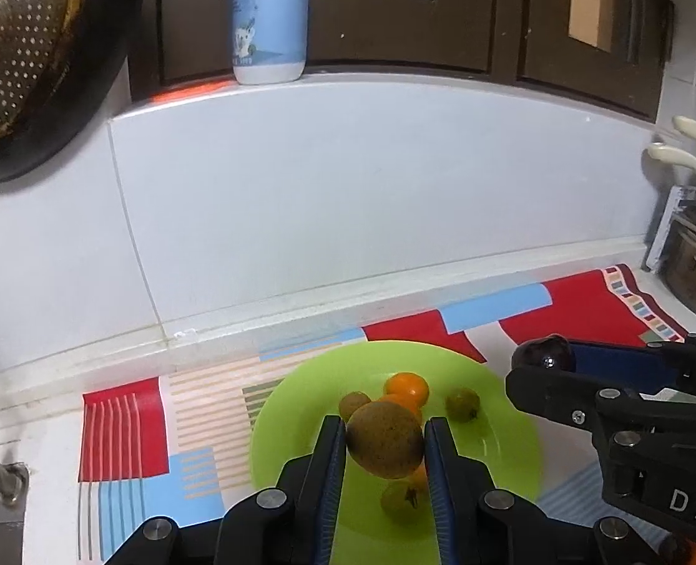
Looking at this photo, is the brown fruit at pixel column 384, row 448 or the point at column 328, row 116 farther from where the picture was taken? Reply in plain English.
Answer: Seen from the camera, of the brown fruit at pixel column 384, row 448 and the point at column 328, row 116 the further one is the point at column 328, row 116.
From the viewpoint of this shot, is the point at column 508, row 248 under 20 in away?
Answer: yes
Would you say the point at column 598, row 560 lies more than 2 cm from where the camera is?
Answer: yes
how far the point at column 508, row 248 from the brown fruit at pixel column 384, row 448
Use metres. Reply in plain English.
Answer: The direct distance between the point at column 508, row 248 and the brown fruit at pixel column 384, row 448 works out to 0.372 m.
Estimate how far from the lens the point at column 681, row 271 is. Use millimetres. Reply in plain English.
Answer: Looking through the camera, the point at column 681, row 271 is about 435 mm away.
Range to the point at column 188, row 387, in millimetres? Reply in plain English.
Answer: Seen from the camera, the point at column 188, row 387 lies at a depth of 316 mm.
